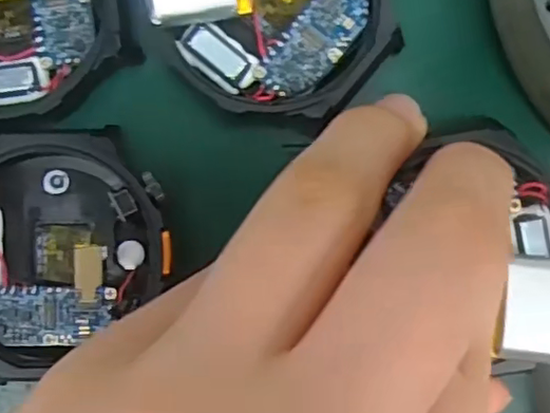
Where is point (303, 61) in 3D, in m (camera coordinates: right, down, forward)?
(0.005, -0.030, 0.136)

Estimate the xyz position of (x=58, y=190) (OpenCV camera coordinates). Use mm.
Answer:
(-48, -3, 136)

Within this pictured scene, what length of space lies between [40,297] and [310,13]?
0.083 meters

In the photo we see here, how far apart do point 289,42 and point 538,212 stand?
6.3cm

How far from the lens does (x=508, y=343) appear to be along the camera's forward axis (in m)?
0.129

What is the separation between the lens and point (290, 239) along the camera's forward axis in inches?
3.54

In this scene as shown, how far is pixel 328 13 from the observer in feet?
0.450

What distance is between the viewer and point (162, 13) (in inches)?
4.98

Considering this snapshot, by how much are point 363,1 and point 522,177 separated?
50 mm

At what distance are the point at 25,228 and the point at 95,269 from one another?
0.99 inches

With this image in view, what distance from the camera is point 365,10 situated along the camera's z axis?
13.8 centimetres

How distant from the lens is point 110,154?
0.425 ft

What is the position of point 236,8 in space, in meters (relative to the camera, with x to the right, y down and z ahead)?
(-0.009, -0.041, 0.134)

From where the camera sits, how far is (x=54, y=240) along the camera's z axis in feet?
0.446

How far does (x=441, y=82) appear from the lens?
0.146 meters

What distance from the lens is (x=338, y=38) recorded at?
137 millimetres

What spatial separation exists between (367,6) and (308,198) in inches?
2.42
